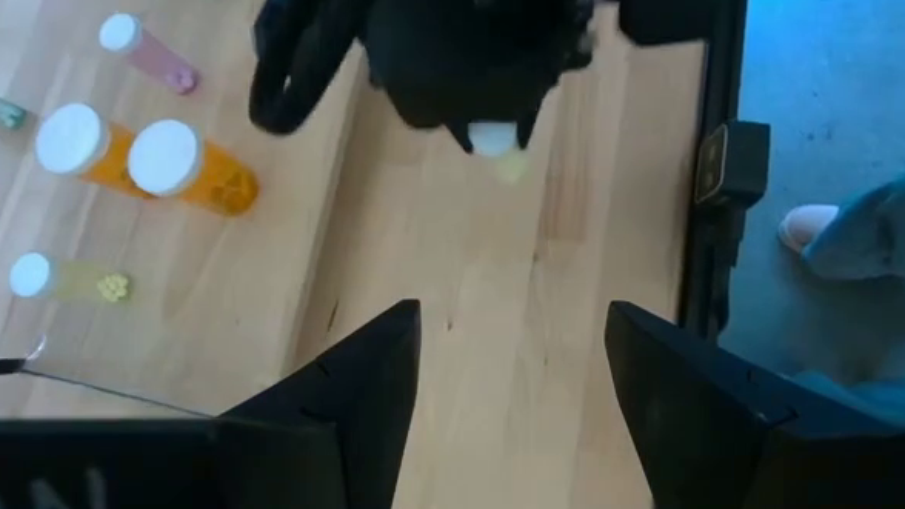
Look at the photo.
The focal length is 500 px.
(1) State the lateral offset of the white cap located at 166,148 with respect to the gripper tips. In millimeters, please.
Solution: My estimate is 186 mm left.
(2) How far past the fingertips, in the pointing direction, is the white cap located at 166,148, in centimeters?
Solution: Still 19.3 cm.
